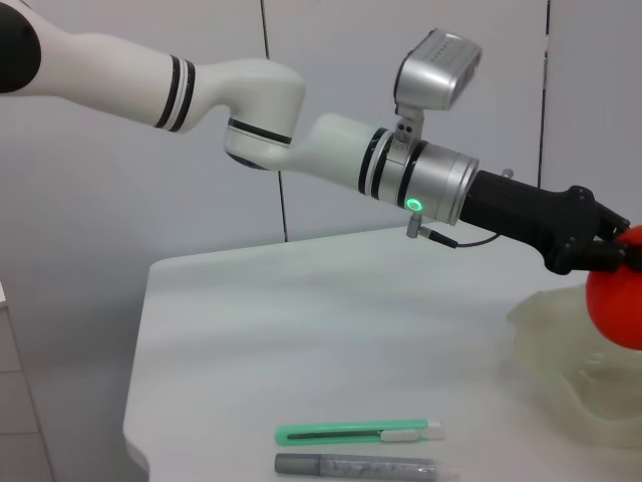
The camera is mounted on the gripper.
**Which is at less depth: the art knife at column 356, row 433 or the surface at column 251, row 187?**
The art knife at column 356, row 433.

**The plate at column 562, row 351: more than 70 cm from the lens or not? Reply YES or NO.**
NO.

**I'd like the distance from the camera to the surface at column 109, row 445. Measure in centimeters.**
97.5 cm.

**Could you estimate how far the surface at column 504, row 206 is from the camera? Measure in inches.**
17.9 in.

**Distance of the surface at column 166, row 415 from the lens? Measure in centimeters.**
51.5 cm.

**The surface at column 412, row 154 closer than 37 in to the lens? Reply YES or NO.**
YES.

